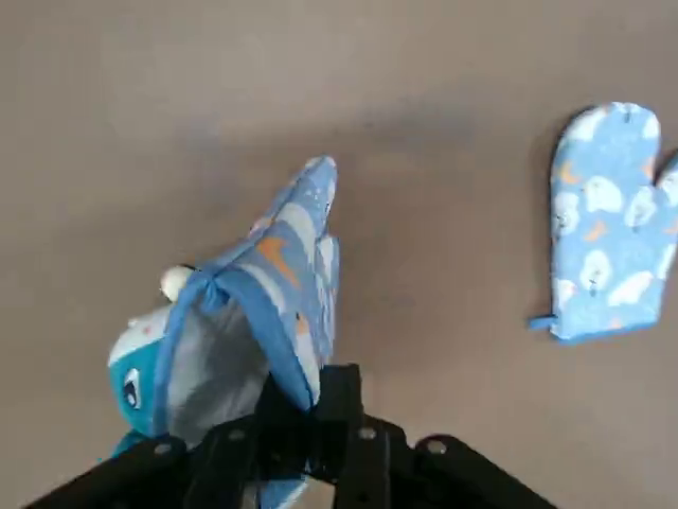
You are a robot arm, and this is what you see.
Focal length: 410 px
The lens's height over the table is 39.4 cm.
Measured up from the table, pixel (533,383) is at 0.0 cm.
